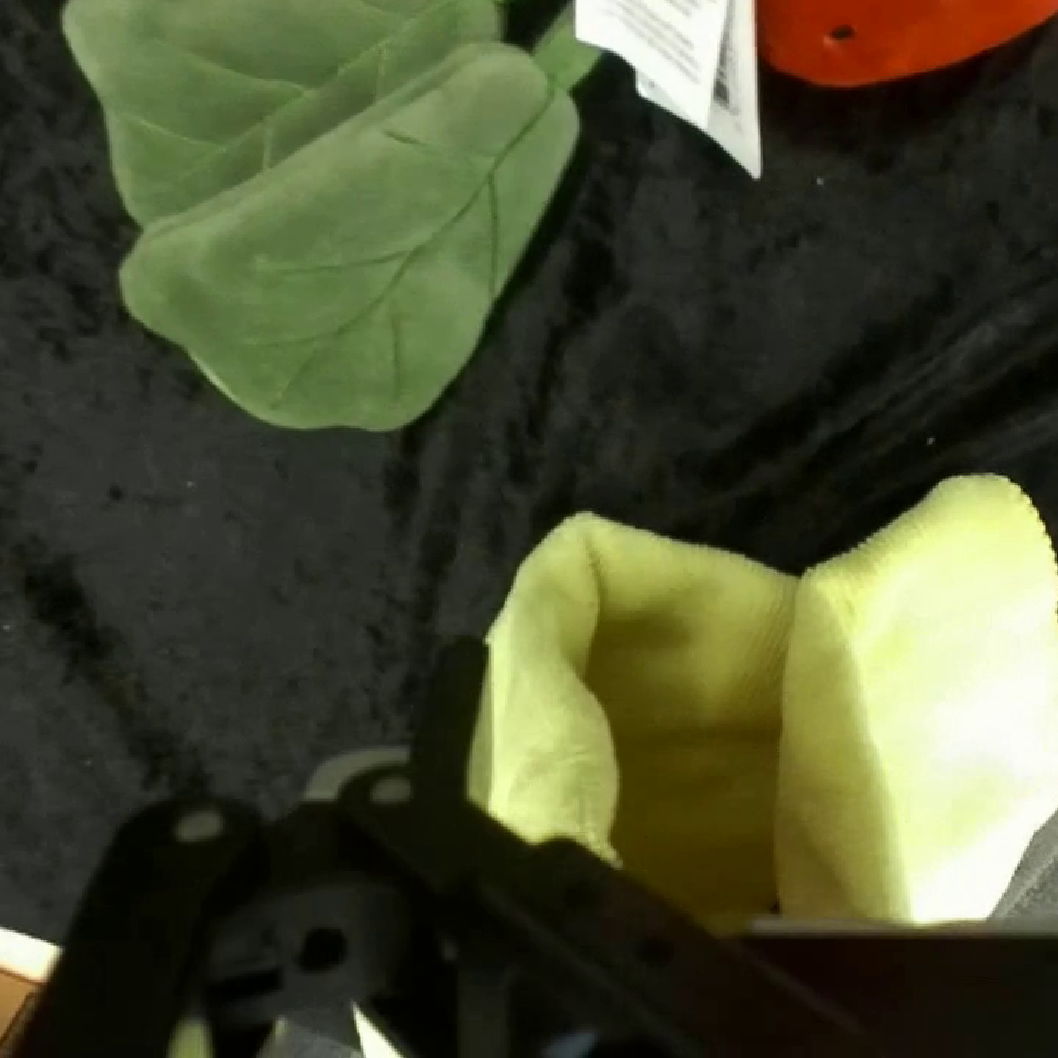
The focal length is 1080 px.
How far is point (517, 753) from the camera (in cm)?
17.7
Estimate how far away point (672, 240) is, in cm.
21.6
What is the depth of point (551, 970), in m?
0.084
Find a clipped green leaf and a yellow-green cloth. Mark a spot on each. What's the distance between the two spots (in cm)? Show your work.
Clipped green leaf: at (324, 276), depth ~ 18.8 cm
Yellow-green cloth: at (853, 736), depth ~ 20.9 cm
Difference across the image ~ 12.9 cm
Depth difference = 20.9 - 18.8 = 2.1 cm
Total distance = sqrt(difference across the image**2 + depth difference**2) = sqrt(12.9**2 + 2.1**2) = 13.1 cm
